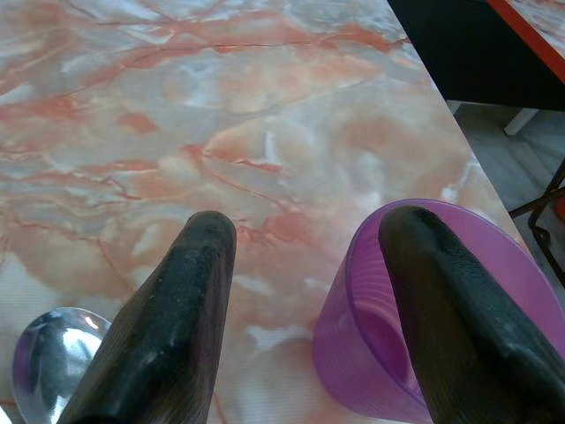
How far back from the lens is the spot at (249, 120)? about 10.6 in
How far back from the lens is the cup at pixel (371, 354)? about 3.9 in
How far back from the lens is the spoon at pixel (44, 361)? about 5.4 in
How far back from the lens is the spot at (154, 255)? about 7.5 in
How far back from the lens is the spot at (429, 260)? about 3.0 in
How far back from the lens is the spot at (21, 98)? about 9.5 in
